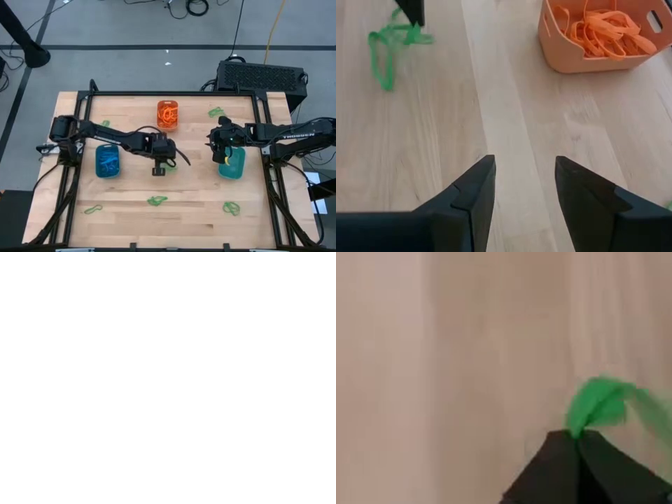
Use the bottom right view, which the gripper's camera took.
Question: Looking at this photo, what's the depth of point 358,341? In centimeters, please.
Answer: around 17.2 cm

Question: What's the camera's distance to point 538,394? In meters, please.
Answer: around 0.158 m

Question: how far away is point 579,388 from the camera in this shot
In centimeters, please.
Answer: around 15.6 cm

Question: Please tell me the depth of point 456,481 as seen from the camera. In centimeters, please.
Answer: around 16.2 cm

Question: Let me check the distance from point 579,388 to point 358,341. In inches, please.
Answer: around 3.0 in

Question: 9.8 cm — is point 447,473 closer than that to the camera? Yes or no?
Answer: no

